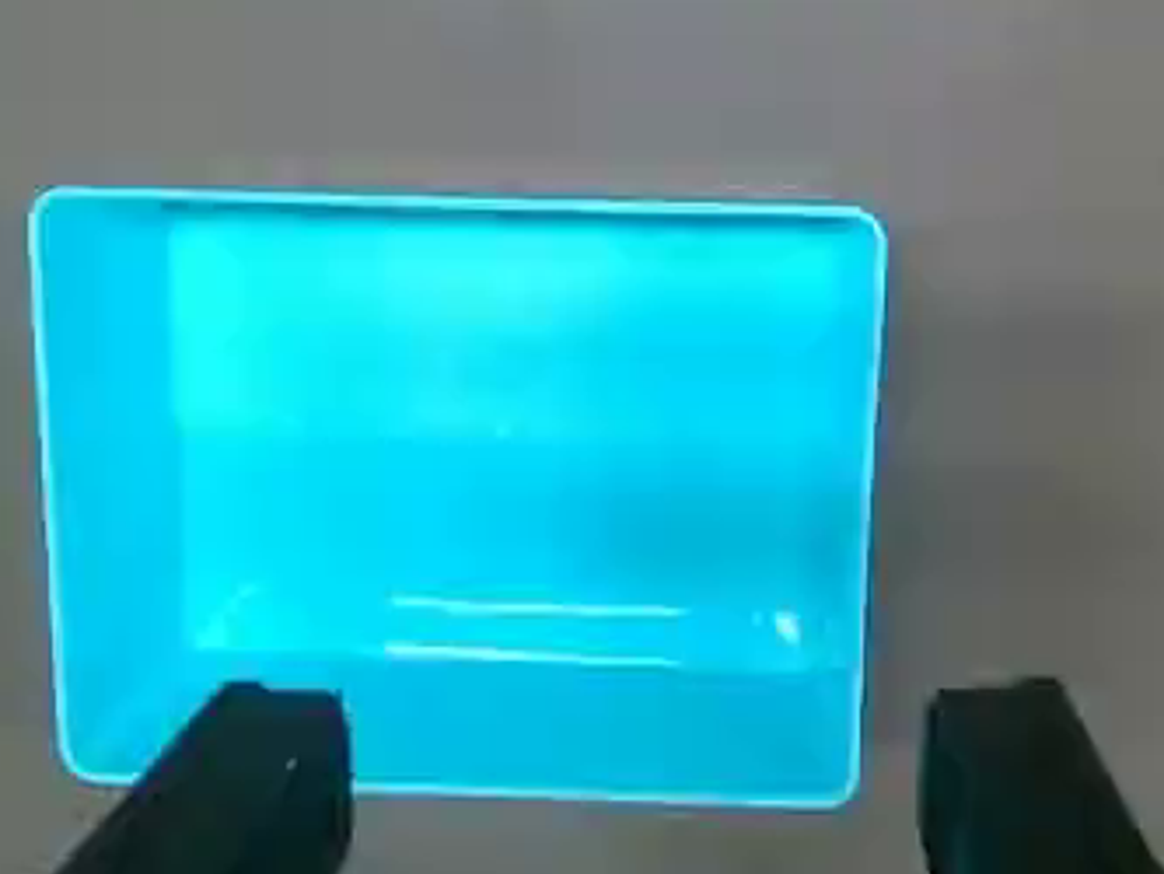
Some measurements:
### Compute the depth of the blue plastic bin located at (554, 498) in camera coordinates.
61.9cm.

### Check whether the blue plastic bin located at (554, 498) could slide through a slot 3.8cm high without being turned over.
No.

